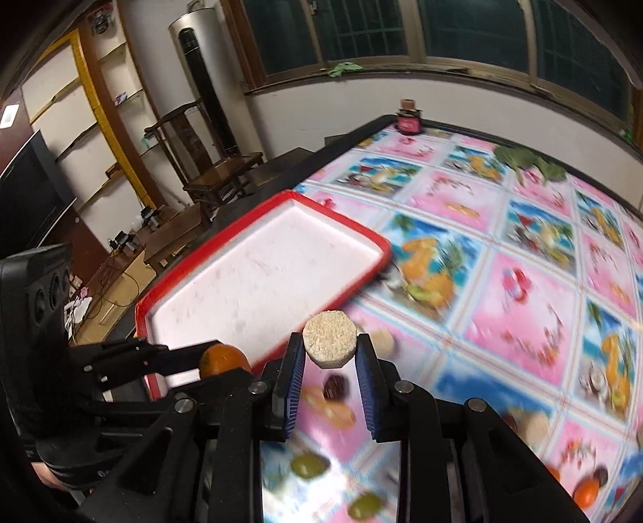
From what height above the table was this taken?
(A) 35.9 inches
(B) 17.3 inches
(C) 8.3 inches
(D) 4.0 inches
C
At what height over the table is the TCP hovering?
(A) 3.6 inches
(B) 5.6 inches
A
